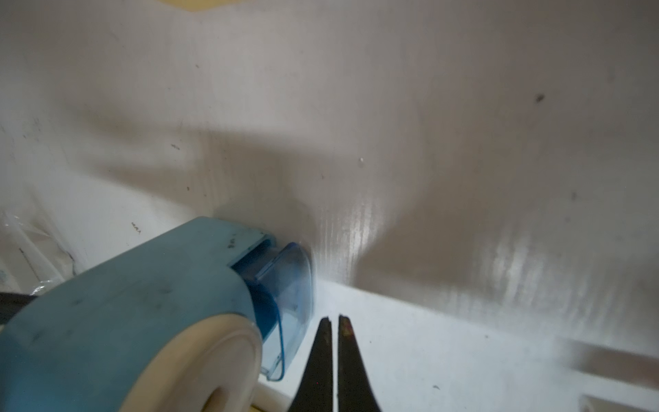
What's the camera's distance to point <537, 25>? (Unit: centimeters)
6.0
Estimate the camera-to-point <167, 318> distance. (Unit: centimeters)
7.2
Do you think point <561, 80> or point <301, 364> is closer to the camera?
point <561, 80>
